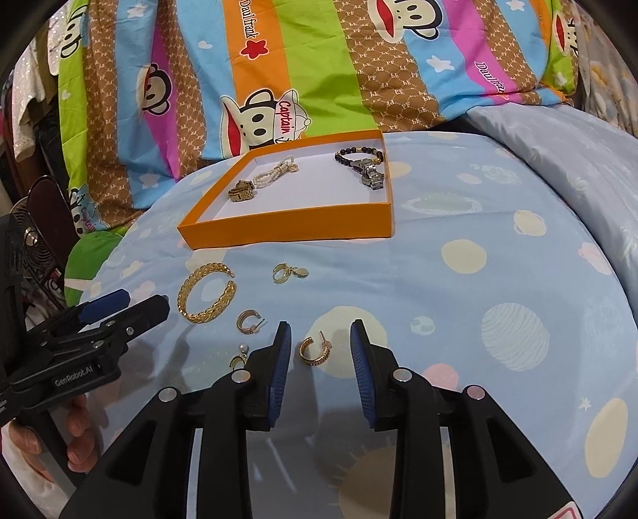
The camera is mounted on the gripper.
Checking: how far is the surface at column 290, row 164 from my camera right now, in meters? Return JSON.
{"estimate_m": 0.320}
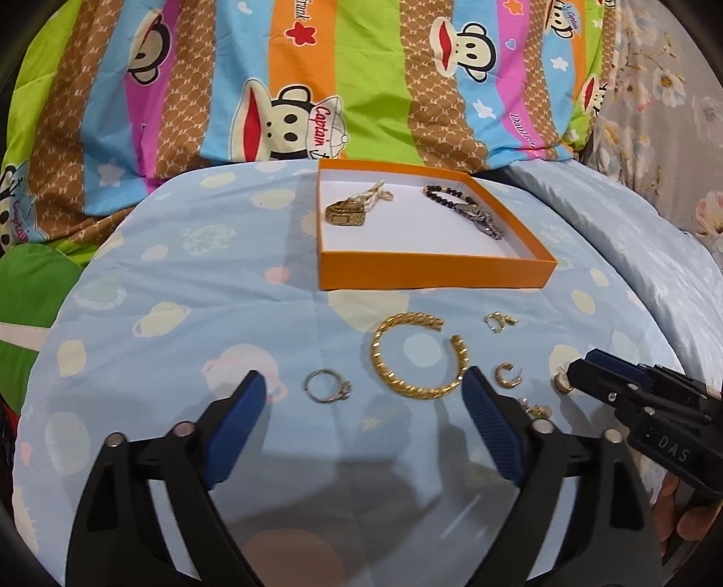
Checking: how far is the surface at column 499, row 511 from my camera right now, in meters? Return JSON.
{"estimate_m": 0.093}
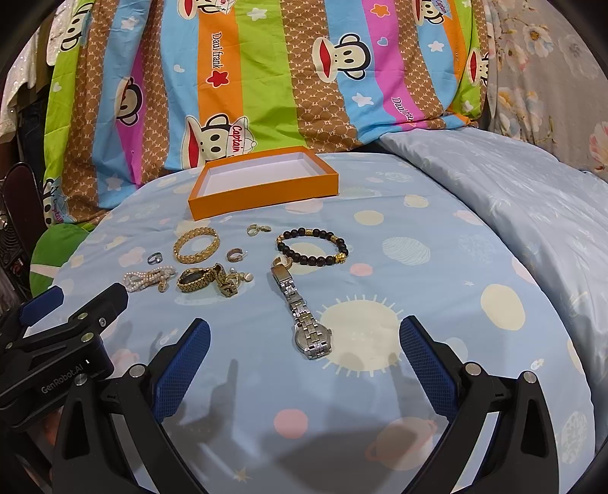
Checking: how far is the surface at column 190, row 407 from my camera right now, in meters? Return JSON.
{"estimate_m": 0.115}
